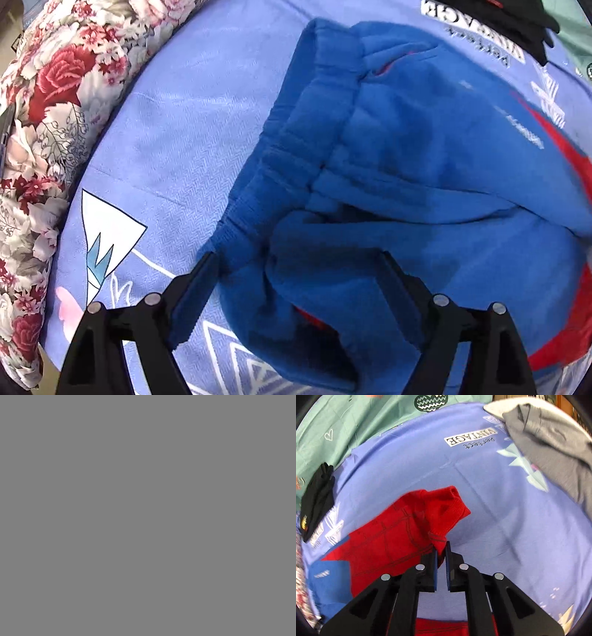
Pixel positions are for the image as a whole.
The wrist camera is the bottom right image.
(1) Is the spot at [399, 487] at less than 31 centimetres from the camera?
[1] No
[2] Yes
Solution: 2
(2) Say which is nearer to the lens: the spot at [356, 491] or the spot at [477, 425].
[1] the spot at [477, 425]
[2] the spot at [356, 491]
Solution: 2
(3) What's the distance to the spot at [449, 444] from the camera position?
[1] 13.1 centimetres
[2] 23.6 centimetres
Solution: 2
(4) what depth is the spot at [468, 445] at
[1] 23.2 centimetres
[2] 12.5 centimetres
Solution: 1
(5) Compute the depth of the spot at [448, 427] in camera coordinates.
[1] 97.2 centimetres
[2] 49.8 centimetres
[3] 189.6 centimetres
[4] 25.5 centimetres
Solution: 4
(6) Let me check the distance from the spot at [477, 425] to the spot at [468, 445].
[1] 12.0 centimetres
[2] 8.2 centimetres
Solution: 1
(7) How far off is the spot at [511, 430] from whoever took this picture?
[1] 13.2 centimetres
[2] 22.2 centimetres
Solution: 2
